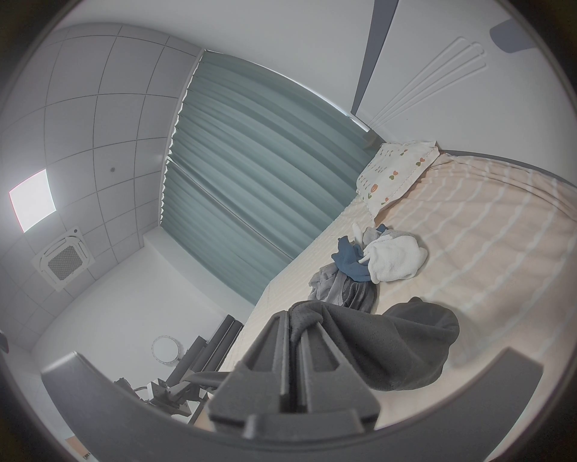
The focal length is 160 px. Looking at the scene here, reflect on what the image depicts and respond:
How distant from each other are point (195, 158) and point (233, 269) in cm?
188.6

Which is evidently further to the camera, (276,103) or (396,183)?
(276,103)

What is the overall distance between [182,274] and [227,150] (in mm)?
2356

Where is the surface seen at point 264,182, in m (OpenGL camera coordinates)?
(-0.277, 0.558, -1.729)

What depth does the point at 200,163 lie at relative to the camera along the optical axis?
6.042ft

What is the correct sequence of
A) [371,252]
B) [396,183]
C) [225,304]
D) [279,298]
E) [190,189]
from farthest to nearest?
[225,304] > [190,189] > [279,298] > [396,183] > [371,252]

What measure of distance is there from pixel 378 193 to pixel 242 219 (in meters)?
1.75

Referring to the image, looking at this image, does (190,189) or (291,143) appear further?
(190,189)

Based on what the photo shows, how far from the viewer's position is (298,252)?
2.04 metres

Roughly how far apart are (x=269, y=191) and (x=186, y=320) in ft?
8.87

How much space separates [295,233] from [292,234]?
0.118 ft

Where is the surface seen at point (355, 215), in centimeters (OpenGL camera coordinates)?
(43.5, 10.2, -94.8)

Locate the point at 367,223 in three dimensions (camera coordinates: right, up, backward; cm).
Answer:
(39.4, 3.9, -72.6)

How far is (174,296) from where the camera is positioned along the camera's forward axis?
8.016 feet

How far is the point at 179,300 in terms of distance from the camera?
243.8 centimetres

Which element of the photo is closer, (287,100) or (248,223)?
(287,100)

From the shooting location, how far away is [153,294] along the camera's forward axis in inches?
87.63

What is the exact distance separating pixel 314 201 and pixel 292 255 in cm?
81.8

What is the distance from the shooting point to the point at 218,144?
1.65 meters

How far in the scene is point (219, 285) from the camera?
284.1cm

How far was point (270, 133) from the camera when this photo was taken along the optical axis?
1.45 metres

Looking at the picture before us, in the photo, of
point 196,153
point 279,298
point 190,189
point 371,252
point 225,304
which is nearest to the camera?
point 371,252

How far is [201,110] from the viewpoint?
58.63 inches
